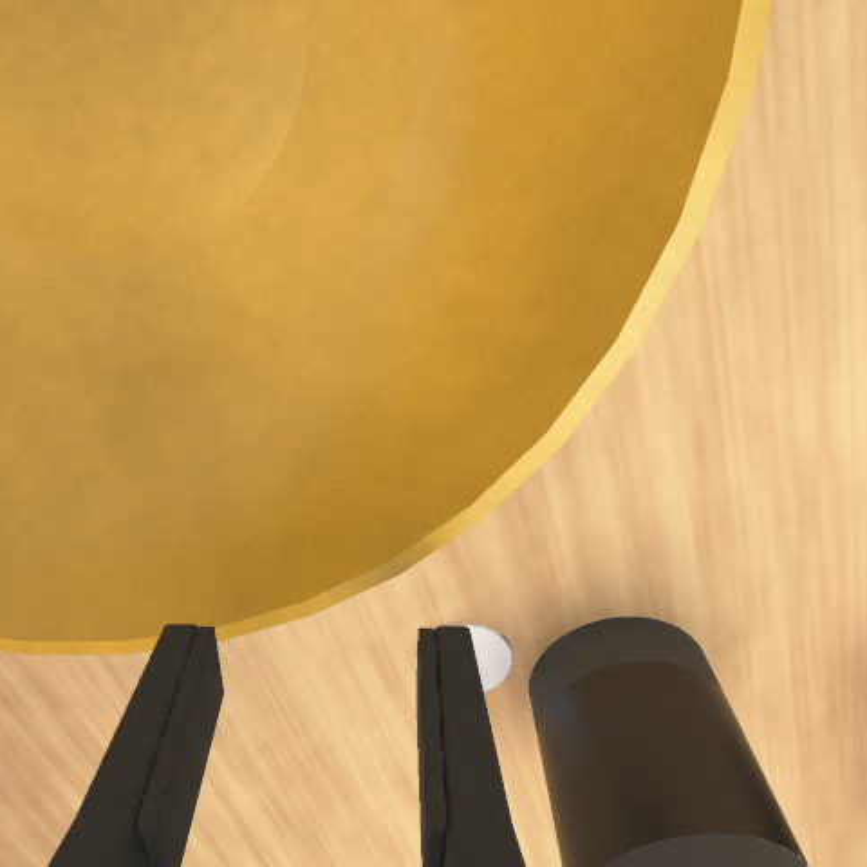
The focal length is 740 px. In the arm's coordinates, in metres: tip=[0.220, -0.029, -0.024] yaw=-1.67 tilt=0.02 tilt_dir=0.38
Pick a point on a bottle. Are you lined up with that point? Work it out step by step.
Bottle: at (649, 755)
Going straight down, the gripper lands at: (326, 601)
Gap right in the picture ≈ 0.063 m
Gap up in the picture ≈ -0.050 m
Picture right, in the arm's axes = (cos(yaw), sin(yaw)) = (cos(-1.67), sin(-1.67)) = (-0.099, -0.995)
Picture up, in the arm's axes = (-sin(yaw), cos(yaw)) = (0.995, -0.099)
Move = gap right × picture right + gap up × picture up = 0.063 × (-0.099, -0.995) + (-0.050) × (0.995, -0.099) = (-0.056, -0.058) m
Target = tip + move = (0.220, -0.029) + (-0.056, -0.058) = (0.164, -0.087) m
Length of the move = √((-0.056)² + (-0.058)²) = 0.081 m
Lined up (within 0.02 m)? 0.081 ≥ 0.02, so no
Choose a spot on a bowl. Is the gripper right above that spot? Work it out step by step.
Bowl: at (223, 289)
Going straight down, the gripper lands at: (326, 601)
Gap right in the picture ≈ -0.023 m
Gap up in the picture ≈ 0.036 m
Picture right, in the arm's axes = (cos(yaw), sin(yaw)) = (cos(-1.67), sin(-1.67)) = (-0.099, -0.995)
Picture up, in the arm's axes = (-sin(yaw), cos(yaw)) = (0.995, -0.099)
Move = gap right × picture right + gap up × picture up = -0.023 × (-0.099, -0.995) + 0.036 × (0.995, -0.099) = (0.038, 0.019) m
Target = tip + move = (0.220, -0.029) + (0.038, 0.019) = (0.258, -0.010) m
Length of the move = √(0.038² + 0.019²) = 0.042 m
Lined up (within 0.02 m)? 0.042 ≥ 0.02, so no
